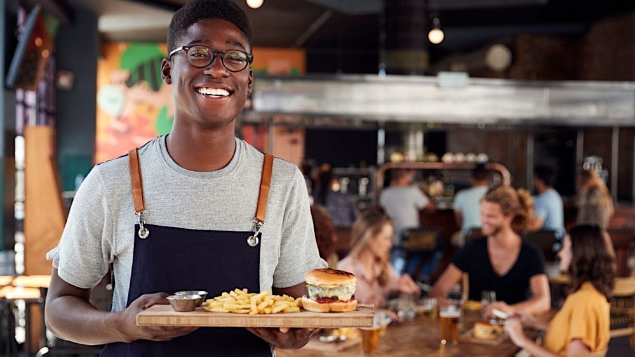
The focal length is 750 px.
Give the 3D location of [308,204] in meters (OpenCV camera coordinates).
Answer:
(-0.02, 0.05, 1.58)

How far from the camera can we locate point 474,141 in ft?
48.6

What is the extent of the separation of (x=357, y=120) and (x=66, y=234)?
8112mm

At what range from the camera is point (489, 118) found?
374 inches

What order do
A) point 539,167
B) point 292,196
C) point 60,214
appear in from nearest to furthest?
1. point 292,196
2. point 60,214
3. point 539,167

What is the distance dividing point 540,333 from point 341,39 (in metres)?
10.0

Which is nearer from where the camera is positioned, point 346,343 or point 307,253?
point 307,253

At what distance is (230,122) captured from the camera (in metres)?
1.46

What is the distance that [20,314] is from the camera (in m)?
6.01

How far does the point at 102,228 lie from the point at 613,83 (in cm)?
954

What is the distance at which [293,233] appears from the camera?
1.54 metres

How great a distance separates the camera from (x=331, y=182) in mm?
7832

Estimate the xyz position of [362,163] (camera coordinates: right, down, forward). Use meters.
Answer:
(0.72, -0.23, 12.03)

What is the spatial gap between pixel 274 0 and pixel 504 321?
7346 mm

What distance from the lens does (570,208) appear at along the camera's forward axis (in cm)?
925

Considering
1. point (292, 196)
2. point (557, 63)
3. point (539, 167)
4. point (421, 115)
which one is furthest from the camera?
point (557, 63)

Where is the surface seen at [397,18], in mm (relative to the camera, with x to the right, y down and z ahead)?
(1002, -2012, 9484)

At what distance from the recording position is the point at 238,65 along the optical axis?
142cm

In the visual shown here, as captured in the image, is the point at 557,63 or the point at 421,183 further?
the point at 557,63

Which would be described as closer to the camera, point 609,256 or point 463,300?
point 609,256

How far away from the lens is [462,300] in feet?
14.3

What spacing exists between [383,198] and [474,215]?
984mm

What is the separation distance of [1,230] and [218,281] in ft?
22.3
